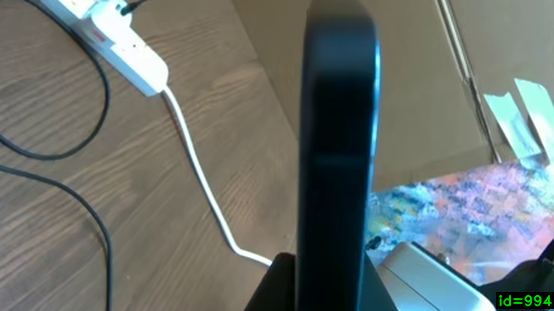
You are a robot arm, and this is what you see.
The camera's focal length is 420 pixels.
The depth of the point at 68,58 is 537 mm.
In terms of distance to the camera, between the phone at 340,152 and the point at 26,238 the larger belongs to the point at 26,238.
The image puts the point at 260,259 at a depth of 784 mm.
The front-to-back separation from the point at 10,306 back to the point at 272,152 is 527 mm.
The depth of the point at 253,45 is 1005 mm.
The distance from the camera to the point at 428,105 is 938 mm.
